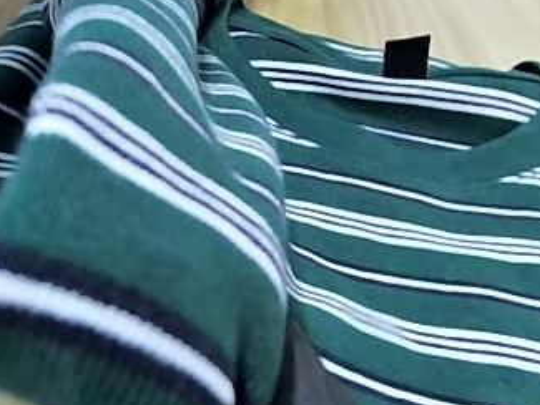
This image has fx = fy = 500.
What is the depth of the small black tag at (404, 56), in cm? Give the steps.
Actual size ≈ 1.9 cm
Opposite edges: (384, 56), (427, 56)
Size in pixels = 427 - 384 = 43 px
Distance = focal length · actual size / size in pixels = 500 · 1.9 / 43 = 22.1 cm
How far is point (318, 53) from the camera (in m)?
0.214
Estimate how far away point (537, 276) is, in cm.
14.5
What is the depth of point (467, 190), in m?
0.175
